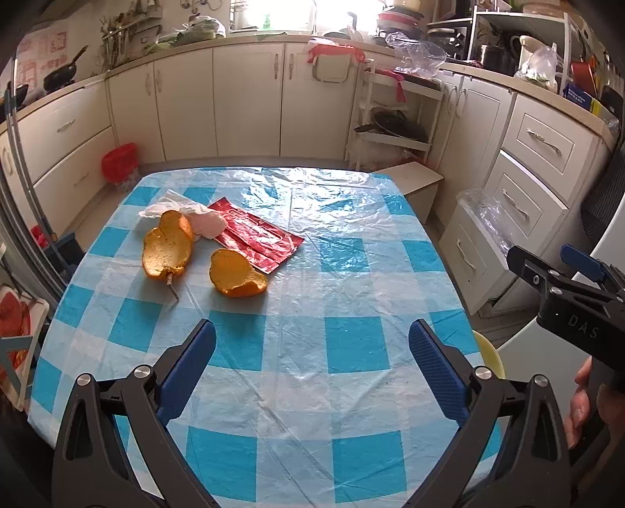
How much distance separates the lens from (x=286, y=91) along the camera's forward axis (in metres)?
1.019

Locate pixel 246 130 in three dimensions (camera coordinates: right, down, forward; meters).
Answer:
(-0.356, -0.682, 1.169)

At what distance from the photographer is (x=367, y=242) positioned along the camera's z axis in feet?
0.990

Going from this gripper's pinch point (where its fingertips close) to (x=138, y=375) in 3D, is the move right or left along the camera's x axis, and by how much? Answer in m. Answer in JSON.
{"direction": "left", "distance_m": 0.060}

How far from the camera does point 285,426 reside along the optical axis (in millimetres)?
147

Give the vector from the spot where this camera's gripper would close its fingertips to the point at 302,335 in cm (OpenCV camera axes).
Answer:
(-0.7, 3.8, 7.7)

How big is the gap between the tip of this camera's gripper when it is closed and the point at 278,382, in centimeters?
8.5

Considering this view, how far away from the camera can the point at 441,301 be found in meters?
0.240

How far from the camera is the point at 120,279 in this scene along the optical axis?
22.3 centimetres

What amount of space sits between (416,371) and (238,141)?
1365mm

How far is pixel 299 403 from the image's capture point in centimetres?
16.1

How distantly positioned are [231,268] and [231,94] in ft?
3.915

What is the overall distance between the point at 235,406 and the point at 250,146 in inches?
52.78

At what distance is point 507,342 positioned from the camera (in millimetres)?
405

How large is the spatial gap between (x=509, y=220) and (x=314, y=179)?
0.623 metres

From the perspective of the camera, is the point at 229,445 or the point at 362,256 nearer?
the point at 229,445

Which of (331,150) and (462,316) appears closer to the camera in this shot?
(462,316)

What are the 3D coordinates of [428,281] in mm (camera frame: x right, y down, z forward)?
(139, 32, 260)

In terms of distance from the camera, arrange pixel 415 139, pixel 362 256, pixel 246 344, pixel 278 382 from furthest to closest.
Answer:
pixel 415 139
pixel 362 256
pixel 246 344
pixel 278 382

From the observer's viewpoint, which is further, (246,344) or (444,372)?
(246,344)

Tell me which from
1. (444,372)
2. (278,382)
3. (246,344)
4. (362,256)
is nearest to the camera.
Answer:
(444,372)

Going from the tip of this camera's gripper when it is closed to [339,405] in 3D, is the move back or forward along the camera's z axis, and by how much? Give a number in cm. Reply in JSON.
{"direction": "forward", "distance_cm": 3.1}

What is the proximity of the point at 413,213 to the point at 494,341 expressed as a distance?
703mm

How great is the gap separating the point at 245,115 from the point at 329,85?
468mm

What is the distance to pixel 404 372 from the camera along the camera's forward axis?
182mm

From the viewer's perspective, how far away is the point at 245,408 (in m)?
0.154

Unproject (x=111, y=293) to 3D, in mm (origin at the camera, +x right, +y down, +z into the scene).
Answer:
(-232, 46, 207)
